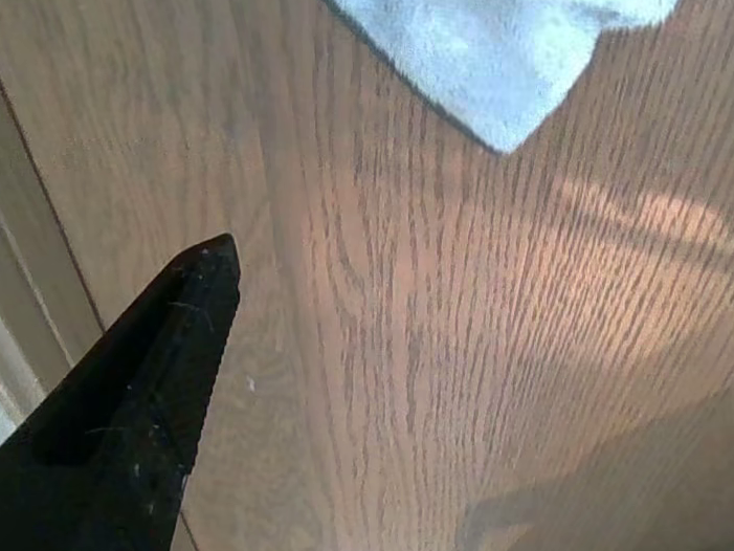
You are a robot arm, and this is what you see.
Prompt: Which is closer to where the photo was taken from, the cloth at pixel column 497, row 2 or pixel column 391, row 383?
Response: The cloth at pixel column 497, row 2.

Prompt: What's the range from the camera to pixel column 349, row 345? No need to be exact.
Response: 40 cm.

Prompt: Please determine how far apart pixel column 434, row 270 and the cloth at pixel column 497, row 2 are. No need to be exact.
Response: 16 cm.

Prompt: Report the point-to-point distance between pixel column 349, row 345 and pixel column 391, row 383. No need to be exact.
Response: 4 cm.

